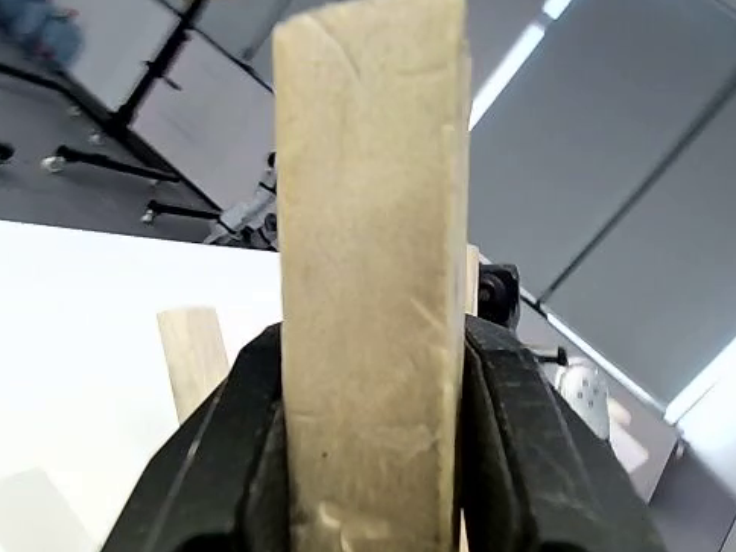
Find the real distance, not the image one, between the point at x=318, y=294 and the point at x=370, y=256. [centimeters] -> About 0.9 centimeters.
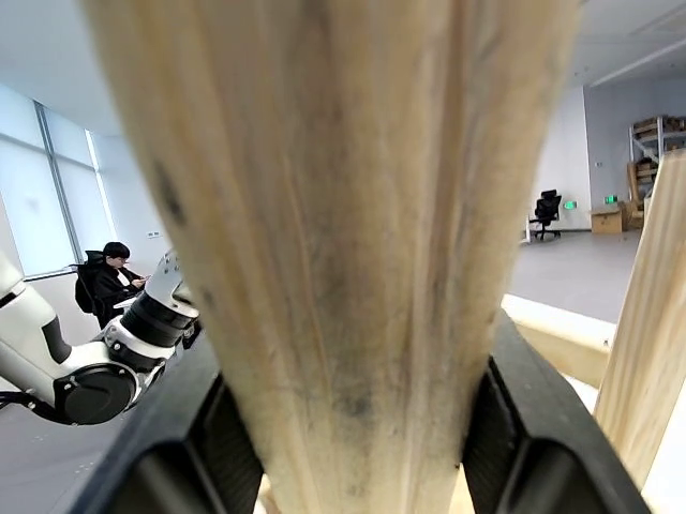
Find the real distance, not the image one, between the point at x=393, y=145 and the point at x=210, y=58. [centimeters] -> About 2.3 centimeters.
